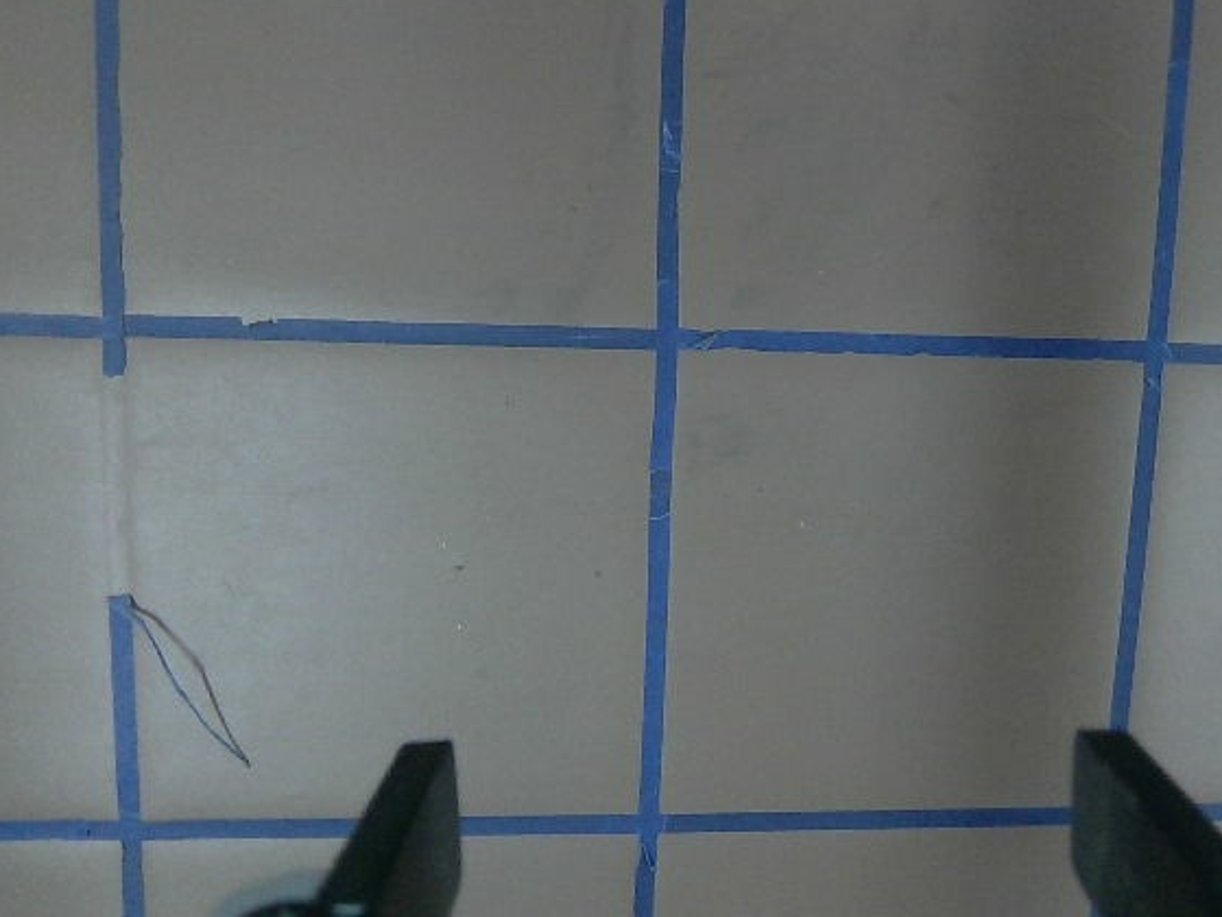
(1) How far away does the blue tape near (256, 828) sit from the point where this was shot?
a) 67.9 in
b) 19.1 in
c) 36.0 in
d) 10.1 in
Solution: b
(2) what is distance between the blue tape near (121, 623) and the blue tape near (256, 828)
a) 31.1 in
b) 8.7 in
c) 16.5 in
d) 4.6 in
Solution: d
